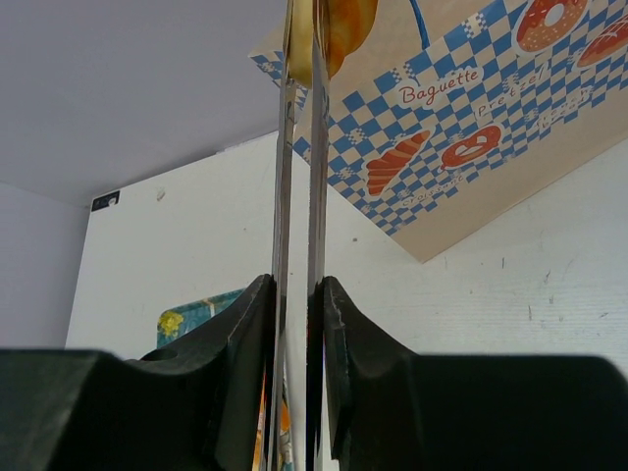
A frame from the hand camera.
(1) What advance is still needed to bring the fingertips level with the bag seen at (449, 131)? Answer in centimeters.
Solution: 17.0 centimeters.
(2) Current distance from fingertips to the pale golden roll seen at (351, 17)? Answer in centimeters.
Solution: 11.5 centimeters.
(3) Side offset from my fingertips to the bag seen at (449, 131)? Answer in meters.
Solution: Right: 0.109 meters.
